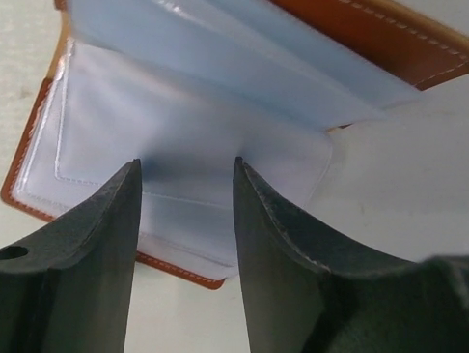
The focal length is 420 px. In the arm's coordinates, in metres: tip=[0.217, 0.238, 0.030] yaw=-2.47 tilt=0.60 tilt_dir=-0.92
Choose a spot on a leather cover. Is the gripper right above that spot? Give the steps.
Leather cover: pixel (413, 46)
Where the gripper would land: (186, 160)
Offset right in the picture ≈ 0.052 m
Offset up in the picture ≈ 0.049 m
Picture right, in the arm's axes = (cos(yaw), sin(yaw)) = (cos(-2.47), sin(-2.47)) = (-0.783, -0.622)
Picture up, in the arm's axes = (-sin(yaw), cos(yaw)) = (0.622, -0.783)
Move = offset right * picture right + offset up * picture up = 0.052 * (-0.783, -0.622) + 0.049 * (0.622, -0.783) = (-0.010, -0.071) m
Target = tip + move = (0.217, 0.238) + (-0.010, -0.071) = (0.207, 0.167) m
Length of the move = sqrt((-0.010)^2 + (-0.071)^2) = 0.072 m
Lined up (within 0.02 m)? 0.072 >= 0.02, so no
